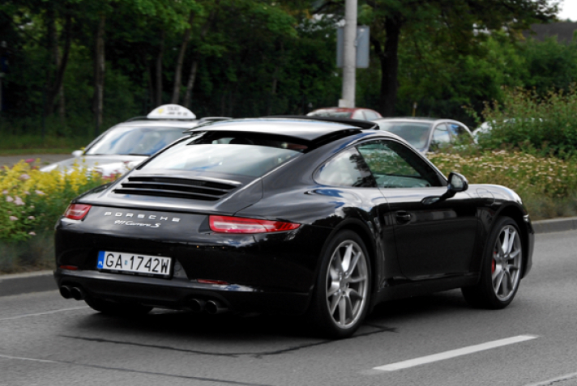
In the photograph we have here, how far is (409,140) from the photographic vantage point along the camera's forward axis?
20.4 m

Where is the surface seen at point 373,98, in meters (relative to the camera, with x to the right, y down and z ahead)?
(3.86, -4.27, 54.72)

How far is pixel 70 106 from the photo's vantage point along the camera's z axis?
42.8 meters

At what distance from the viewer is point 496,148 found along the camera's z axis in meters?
20.3

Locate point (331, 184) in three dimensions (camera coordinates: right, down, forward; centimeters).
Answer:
(29, -6, 810)

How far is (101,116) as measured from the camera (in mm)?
41532

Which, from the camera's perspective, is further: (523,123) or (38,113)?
(38,113)

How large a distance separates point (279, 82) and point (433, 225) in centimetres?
4224

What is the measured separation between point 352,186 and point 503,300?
2158mm

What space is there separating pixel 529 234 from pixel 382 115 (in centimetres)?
3769

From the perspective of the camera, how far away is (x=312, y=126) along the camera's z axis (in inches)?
340

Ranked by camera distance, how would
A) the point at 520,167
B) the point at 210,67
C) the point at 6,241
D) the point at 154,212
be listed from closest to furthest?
the point at 154,212
the point at 6,241
the point at 520,167
the point at 210,67

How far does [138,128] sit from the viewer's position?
626 inches

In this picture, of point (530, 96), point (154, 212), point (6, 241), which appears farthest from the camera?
point (530, 96)

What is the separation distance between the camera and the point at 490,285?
31.2 ft

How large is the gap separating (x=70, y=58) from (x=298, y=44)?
9.49m

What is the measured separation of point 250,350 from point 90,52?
128 ft

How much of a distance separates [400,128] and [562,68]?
182 ft

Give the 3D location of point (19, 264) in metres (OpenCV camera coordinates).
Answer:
(-2.29, 0.61, 10.40)

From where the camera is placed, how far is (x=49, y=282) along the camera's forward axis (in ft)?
33.2

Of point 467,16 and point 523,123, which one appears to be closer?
point 523,123

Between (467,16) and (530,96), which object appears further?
(467,16)

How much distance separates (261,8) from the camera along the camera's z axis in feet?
150
